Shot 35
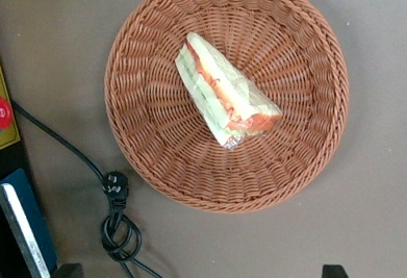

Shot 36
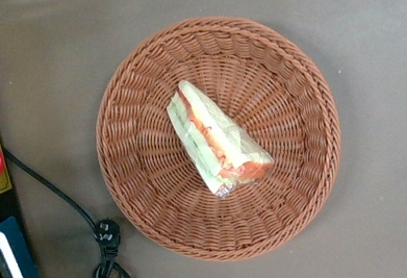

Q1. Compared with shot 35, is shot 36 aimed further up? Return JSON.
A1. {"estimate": "yes"}

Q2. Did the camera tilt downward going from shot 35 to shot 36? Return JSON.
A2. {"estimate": "no"}

